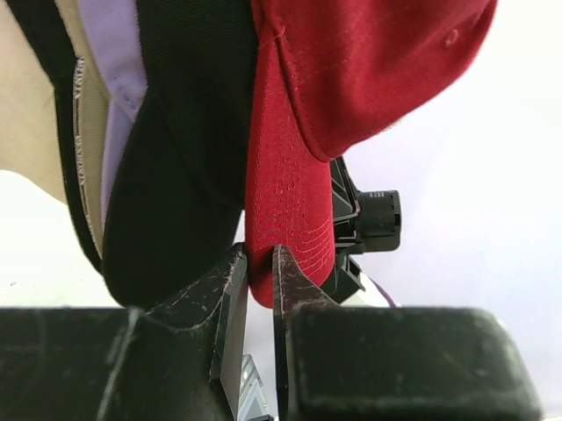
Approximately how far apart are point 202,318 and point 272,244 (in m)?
0.075

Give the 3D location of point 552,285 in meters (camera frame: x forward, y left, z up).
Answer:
(0.678, -0.554, -0.143)

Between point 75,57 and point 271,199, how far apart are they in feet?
0.278

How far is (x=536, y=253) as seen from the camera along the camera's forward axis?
0.675m

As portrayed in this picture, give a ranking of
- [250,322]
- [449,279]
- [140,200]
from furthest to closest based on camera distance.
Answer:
[250,322], [449,279], [140,200]

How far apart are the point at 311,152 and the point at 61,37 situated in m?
0.098

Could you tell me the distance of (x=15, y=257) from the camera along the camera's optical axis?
0.420 meters

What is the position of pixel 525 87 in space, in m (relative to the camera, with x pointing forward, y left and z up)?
(0.637, -0.469, 0.237)

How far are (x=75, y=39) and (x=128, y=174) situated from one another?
50 mm

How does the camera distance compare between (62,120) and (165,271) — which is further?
(165,271)

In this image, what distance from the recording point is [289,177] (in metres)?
0.139

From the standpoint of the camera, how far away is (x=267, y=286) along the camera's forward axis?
0.494ft

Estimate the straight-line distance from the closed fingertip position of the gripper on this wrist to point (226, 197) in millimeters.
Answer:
34

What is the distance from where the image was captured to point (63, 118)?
0.126 meters

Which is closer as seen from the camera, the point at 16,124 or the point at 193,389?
the point at 193,389

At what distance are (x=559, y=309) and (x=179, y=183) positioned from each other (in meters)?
0.837

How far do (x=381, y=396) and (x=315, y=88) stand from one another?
0.373 ft

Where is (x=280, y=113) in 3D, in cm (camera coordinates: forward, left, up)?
(12.4, -0.2, 3.6)

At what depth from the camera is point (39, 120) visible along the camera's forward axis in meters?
0.149

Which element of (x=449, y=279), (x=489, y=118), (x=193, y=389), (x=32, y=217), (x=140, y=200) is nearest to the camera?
(x=193, y=389)

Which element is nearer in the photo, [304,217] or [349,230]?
[304,217]

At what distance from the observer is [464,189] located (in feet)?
2.264

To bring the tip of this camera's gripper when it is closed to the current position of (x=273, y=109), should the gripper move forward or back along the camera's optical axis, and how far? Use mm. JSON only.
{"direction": "back", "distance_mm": 28}

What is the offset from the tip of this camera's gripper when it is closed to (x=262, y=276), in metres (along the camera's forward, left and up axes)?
(-0.003, 0.000, -0.010)

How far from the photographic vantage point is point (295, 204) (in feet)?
0.481

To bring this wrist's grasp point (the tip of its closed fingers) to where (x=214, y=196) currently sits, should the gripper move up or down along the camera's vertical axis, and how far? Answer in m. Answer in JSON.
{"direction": "up", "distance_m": 0.025}

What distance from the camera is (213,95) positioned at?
12.2 cm
